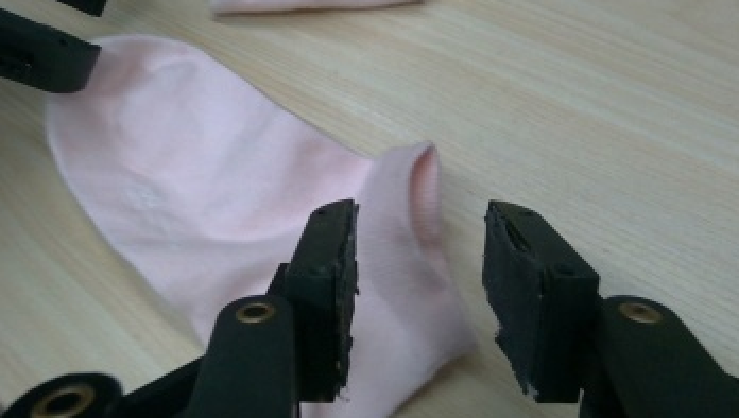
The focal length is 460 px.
Query: what depth is point (427, 374) at
Result: around 13.2 centimetres
Query: whats closer to the camera point (551, 397) or point (92, 363)
Result: point (551, 397)
Query: I want to know how far point (650, 47) is from the camera.
Result: around 15.9 centimetres
Query: At what distance from the camera does point (255, 209) appear?
Result: around 16.5 centimetres
Query: How much distance separates the camera from point (714, 147)?
Result: around 14.1 centimetres
